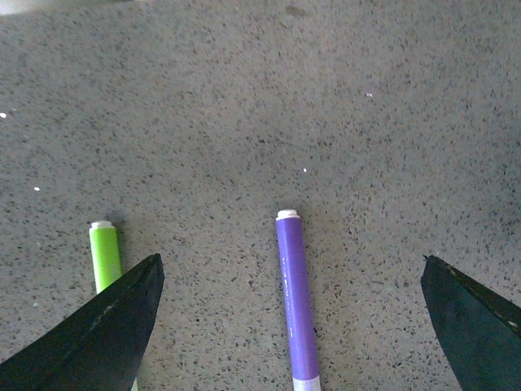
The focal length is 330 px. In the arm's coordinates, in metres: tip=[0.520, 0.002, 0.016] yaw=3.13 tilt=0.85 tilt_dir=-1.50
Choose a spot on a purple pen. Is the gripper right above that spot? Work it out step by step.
Purple pen: at (297, 301)
Spot straight below the gripper: (288, 287)
Gap right in the picture ≈ 0.006 m
Gap up in the picture ≈ -0.009 m
Picture right, in the arm's axes = (cos(yaw), sin(yaw)) = (cos(3.13), sin(3.13)) = (-1.000, 0.012)
Picture up, in the arm's axes = (-sin(yaw), cos(yaw)) = (-0.012, -1.000)
Move = gap right * picture right + gap up * picture up = 0.006 * (-1.000, 0.012) + (-0.009) * (-0.012, -1.000) = (-0.006, 0.009) m
New position = tip + move = (0.520, 0.002) + (-0.006, 0.009) = (0.514, 0.011) m
Length of the move = sqrt((-0.006)^2 + 0.009^2) = 0.011 m
Lined up (within 0.02 m)? 0.011 < 0.02, so yes
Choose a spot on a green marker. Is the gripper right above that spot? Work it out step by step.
Green marker: at (102, 232)
Spot straight below the gripper: (288, 287)
Gap right in the picture ≈ -0.114 m
Gap up in the picture ≈ 0.031 m
Picture right, in the arm's axes = (cos(yaw), sin(yaw)) = (cos(3.13), sin(3.13)) = (-1.000, 0.012)
Picture up, in the arm's axes = (-sin(yaw), cos(yaw)) = (-0.012, -1.000)
Move = gap right * picture right + gap up * picture up = -0.114 * (-1.000, 0.012) + 0.031 * (-0.012, -1.000) = (0.114, -0.032) m
New position = tip + move = (0.520, 0.002) + (0.114, -0.032) = (0.634, -0.030) m
Length of the move = sqrt(0.114^2 + (-0.032)^2) = 0.118 m
Lined up (within 0.02 m)? 0.118 >= 0.02, so no
